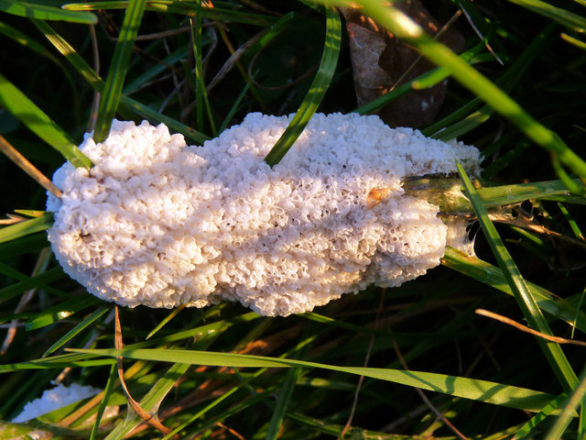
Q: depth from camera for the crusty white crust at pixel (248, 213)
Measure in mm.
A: about 120 millimetres
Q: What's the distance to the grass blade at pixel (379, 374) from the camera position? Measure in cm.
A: about 12 centimetres
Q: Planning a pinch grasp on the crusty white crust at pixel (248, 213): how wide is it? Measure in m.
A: about 0.03 metres
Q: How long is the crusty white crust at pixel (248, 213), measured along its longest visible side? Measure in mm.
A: about 71 millimetres
